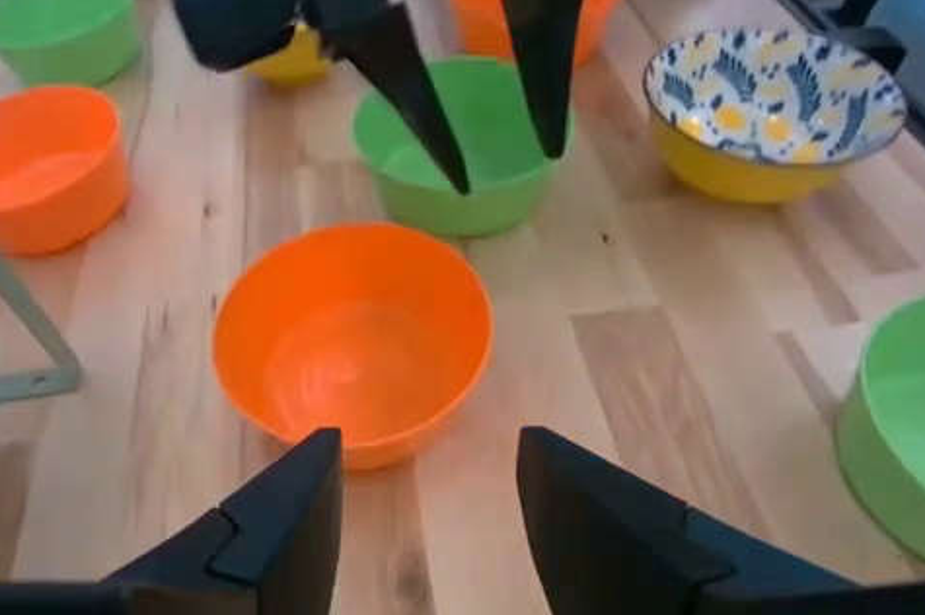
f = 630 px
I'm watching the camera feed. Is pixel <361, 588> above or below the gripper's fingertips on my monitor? Below
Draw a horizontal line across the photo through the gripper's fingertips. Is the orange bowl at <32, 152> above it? Yes
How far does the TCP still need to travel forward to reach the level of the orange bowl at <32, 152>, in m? Approximately 0.338 m
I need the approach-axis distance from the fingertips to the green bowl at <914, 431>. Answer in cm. Approximately 13.7 cm
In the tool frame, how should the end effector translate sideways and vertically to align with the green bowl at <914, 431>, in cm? Right 21.4 cm, then down 6.5 cm
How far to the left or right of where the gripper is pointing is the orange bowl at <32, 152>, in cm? Left 24.0 cm
